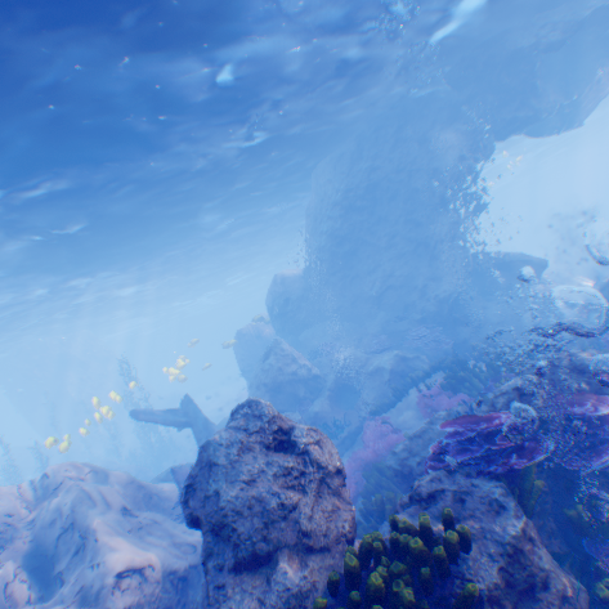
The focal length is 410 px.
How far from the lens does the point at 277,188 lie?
77.1ft

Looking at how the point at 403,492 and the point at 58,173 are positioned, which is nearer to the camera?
the point at 403,492

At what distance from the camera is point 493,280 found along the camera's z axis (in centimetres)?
2063

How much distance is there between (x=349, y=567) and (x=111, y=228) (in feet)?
63.7

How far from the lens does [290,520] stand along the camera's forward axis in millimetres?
4886

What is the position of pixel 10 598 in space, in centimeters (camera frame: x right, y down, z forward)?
(-602, 604, 806)

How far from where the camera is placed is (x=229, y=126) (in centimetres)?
1487

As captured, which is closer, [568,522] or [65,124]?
[568,522]

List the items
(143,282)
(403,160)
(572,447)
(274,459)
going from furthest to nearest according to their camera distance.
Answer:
(143,282) → (403,160) → (572,447) → (274,459)

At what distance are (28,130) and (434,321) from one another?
55.1 feet

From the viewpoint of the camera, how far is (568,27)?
15.1m

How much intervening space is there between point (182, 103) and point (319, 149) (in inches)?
356

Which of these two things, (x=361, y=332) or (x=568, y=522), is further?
(x=361, y=332)

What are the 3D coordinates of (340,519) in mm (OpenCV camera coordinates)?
(464, 2774, 5128)

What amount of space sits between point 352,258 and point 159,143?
36.9ft

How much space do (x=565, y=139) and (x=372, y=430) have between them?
44.6m

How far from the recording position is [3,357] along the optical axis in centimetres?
4184

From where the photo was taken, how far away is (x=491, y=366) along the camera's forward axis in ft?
40.0

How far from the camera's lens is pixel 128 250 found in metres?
24.0

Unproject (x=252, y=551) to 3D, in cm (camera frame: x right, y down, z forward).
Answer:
(-61, 293, 468)

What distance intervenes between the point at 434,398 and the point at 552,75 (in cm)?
1529

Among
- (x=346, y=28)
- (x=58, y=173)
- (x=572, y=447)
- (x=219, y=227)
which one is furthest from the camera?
(x=219, y=227)

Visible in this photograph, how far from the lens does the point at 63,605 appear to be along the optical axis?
753 centimetres
